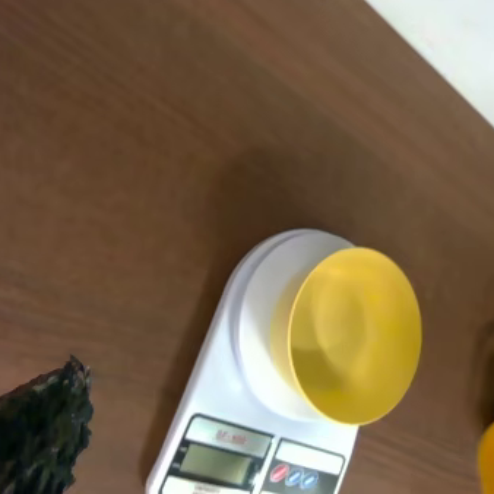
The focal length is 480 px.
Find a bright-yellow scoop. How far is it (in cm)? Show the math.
Pixel: (348, 333)
Opposite edges: (307, 399), (402, 273)
Apparent size = √((402 - 307)² + (399 - 273)²) = 158 px
Real size ≈ 11.5 cm
Distance from the camera = focal length × real size / apparent size = 480 × 11.5 / 158 = 34.9 cm
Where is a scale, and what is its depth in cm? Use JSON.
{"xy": [250, 442], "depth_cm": 33.8}
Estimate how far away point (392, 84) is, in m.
0.505
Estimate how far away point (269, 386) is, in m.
0.335
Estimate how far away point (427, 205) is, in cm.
51.6
